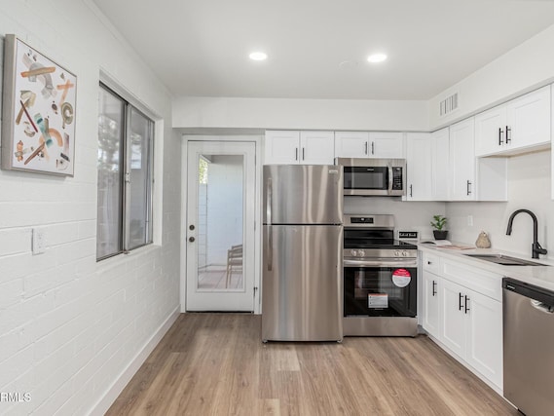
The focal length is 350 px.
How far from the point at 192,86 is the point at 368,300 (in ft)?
8.87

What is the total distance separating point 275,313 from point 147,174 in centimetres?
174

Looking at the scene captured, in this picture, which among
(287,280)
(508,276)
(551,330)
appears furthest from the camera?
(287,280)

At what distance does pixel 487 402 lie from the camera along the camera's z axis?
2305mm

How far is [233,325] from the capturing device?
370 centimetres

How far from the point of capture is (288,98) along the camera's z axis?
3679 millimetres

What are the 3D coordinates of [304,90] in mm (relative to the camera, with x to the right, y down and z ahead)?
(266, -1152, 3393)

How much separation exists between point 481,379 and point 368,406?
96cm

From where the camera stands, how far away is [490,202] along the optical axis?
3.33 m

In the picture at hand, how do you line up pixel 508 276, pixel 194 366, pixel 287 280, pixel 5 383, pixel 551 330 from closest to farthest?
1. pixel 5 383
2. pixel 551 330
3. pixel 508 276
4. pixel 194 366
5. pixel 287 280

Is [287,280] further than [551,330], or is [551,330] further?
[287,280]

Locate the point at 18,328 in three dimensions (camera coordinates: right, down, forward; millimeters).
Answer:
(-1020, 475, 1356)

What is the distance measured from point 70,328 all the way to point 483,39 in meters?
3.06

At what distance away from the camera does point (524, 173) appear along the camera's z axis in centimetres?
293

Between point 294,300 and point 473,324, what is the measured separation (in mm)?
1469

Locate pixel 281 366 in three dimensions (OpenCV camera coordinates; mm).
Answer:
(39, 1280, 2799)

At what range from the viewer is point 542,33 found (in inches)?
88.3

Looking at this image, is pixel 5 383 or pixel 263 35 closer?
pixel 5 383

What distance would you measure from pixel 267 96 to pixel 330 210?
138 centimetres

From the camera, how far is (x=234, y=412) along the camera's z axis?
7.09ft

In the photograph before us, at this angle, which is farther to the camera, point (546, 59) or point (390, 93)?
point (390, 93)

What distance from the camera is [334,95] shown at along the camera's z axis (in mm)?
3574

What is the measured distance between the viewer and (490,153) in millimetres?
2928
